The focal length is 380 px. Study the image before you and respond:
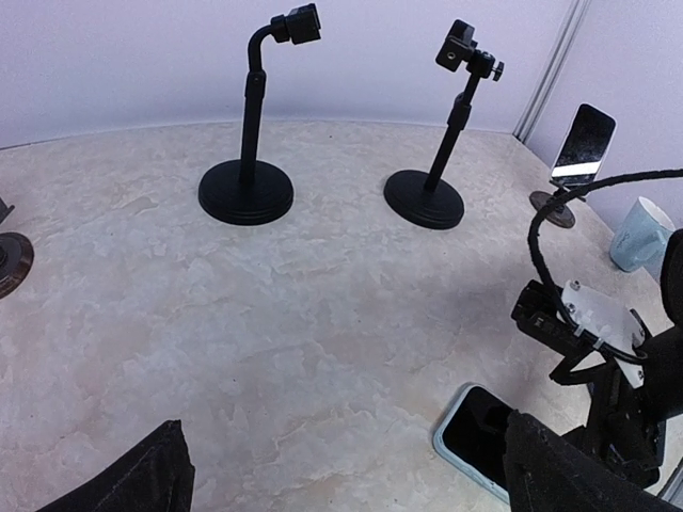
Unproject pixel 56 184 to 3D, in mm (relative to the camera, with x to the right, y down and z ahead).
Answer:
(-362, -92, 375)

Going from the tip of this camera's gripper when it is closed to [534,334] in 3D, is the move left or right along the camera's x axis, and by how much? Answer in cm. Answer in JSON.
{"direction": "right", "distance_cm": 11.4}

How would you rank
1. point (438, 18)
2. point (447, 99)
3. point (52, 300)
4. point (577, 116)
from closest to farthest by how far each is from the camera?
point (52, 300), point (577, 116), point (438, 18), point (447, 99)

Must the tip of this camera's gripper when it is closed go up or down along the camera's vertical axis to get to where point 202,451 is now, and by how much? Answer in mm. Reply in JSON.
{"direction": "down", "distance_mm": 86}

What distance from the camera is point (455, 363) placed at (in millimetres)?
327

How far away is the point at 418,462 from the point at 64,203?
1.492 ft

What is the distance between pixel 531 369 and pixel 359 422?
191 mm

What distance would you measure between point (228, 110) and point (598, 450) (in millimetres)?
632

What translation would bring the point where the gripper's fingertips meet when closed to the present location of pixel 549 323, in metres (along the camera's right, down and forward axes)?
(0.119, -0.012, 0.101)

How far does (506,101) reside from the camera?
30.17 inches

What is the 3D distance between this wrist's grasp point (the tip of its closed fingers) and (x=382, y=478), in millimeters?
186

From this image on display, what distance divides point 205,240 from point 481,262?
317 mm

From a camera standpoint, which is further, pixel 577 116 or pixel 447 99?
pixel 447 99

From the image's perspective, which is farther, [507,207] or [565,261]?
[507,207]

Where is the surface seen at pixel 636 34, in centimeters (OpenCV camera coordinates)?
(59.9, -45.3, 50.7)

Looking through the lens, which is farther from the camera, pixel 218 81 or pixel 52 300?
pixel 218 81

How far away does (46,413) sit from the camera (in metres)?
0.21

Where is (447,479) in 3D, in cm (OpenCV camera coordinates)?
(8.0, 17.1, 24.7)

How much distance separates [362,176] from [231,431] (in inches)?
14.67

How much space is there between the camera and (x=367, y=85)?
2.061ft

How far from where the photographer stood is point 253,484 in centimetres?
22.0

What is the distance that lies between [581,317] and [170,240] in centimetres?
35.9

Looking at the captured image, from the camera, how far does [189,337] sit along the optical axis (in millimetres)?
288

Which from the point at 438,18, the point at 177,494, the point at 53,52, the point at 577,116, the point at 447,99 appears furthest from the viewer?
the point at 447,99

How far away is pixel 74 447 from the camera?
0.20 metres

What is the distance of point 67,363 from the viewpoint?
0.24 m

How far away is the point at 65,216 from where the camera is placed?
1.130 feet
